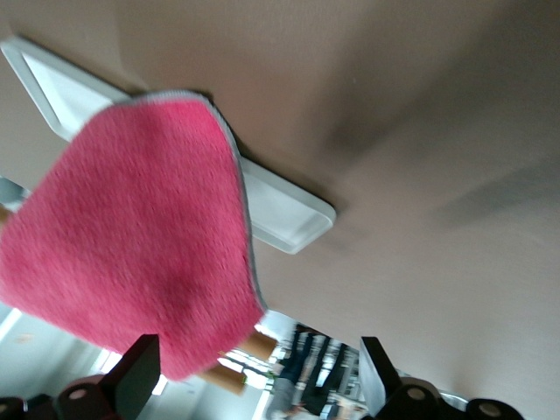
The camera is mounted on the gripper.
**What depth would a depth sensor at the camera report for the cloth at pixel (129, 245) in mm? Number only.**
191

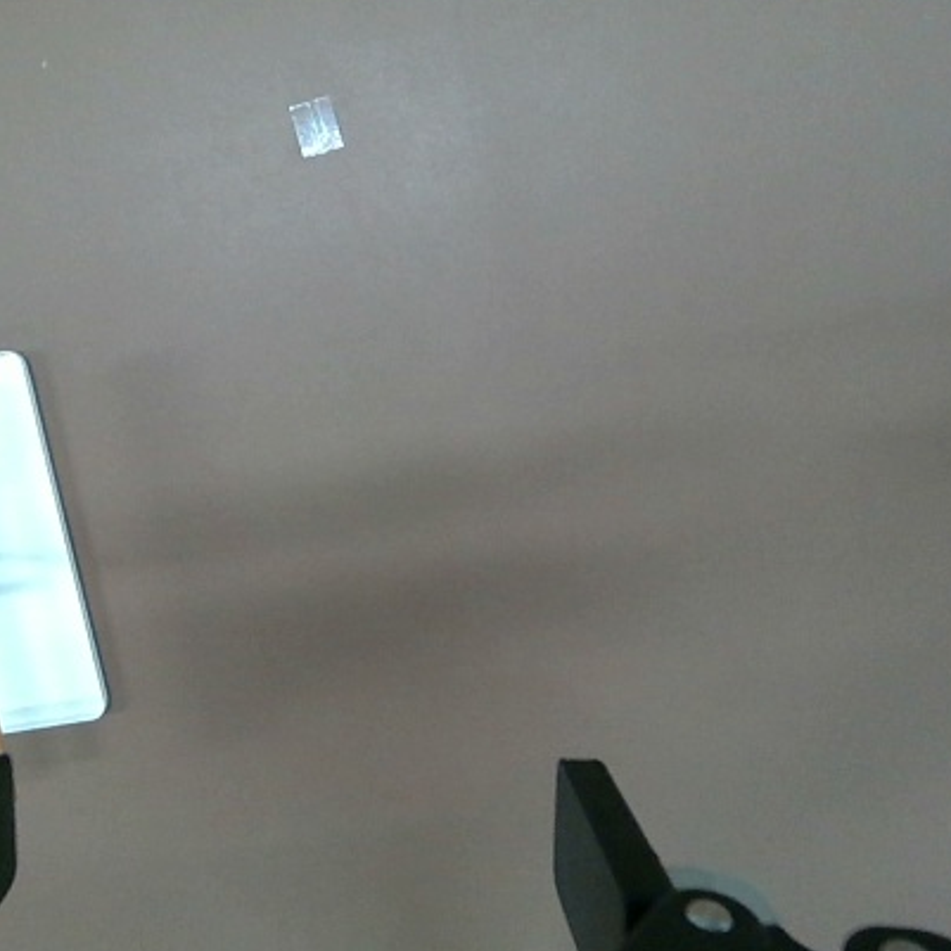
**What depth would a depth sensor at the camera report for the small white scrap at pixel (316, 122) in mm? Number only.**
530

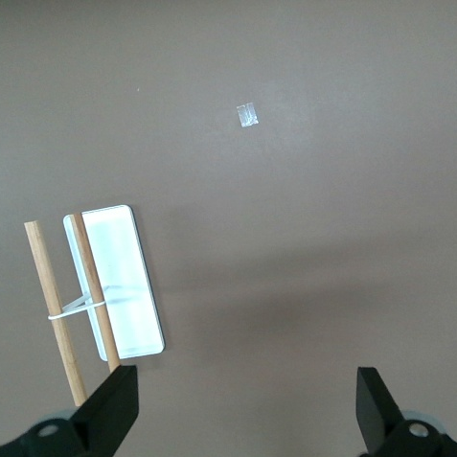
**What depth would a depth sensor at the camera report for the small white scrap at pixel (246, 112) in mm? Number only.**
532

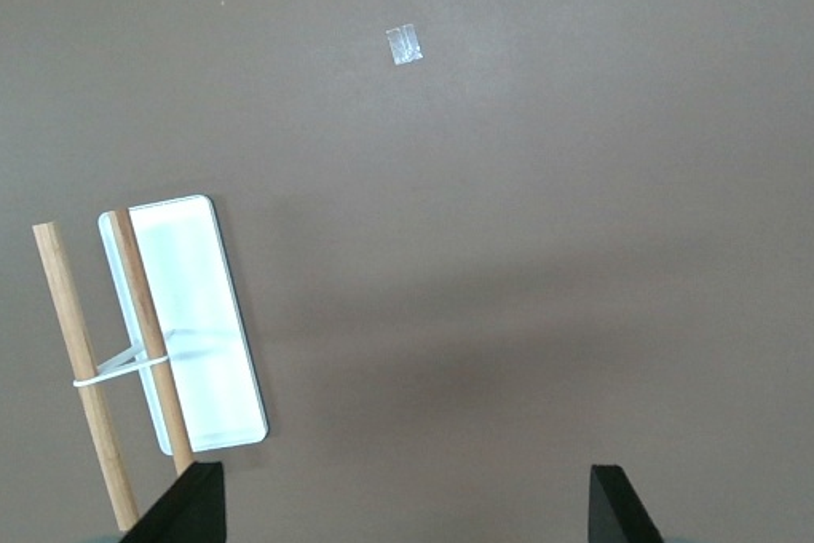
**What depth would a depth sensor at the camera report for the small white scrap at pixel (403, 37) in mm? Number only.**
531

